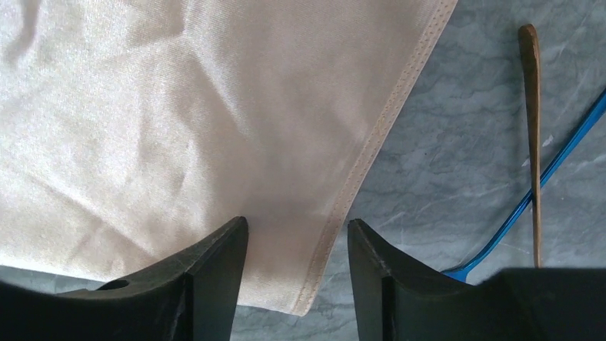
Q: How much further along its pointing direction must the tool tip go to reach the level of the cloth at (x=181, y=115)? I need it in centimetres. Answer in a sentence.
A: The forward offset of the cloth at (x=181, y=115) from the gripper's fingertips along the gripper's axis is 1.9cm.
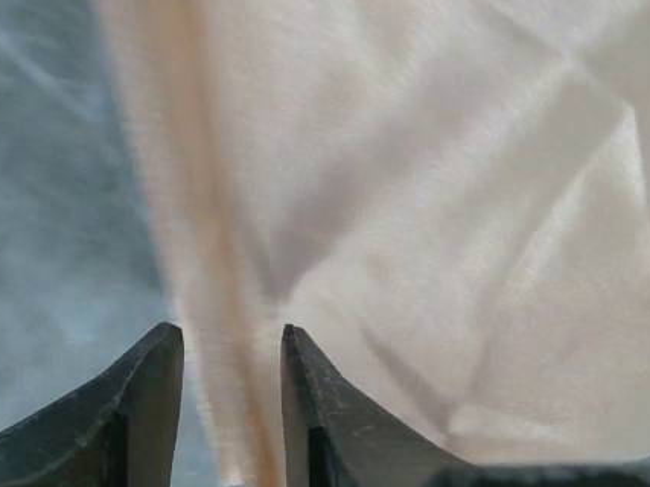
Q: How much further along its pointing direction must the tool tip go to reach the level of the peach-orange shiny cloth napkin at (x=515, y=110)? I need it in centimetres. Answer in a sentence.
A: The forward offset of the peach-orange shiny cloth napkin at (x=515, y=110) from the gripper's fingertips along the gripper's axis is 3.9cm.
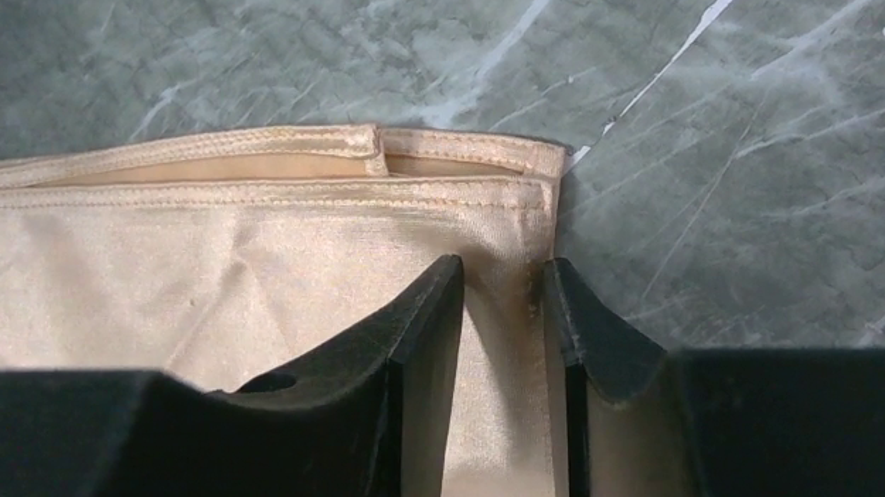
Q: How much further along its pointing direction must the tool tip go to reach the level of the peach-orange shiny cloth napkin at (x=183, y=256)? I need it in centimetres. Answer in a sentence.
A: The forward offset of the peach-orange shiny cloth napkin at (x=183, y=256) from the gripper's fingertips along the gripper's axis is 2.5cm.
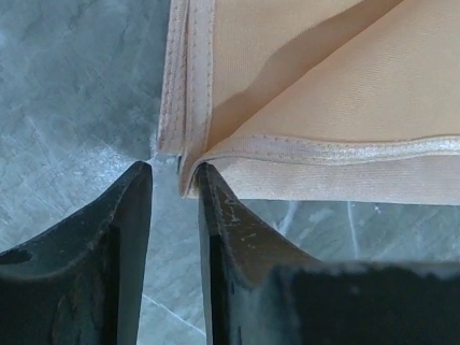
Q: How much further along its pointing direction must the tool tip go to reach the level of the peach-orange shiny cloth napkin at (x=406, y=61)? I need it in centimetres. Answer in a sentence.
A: The forward offset of the peach-orange shiny cloth napkin at (x=406, y=61) from the gripper's fingertips along the gripper's axis is 2.9cm.
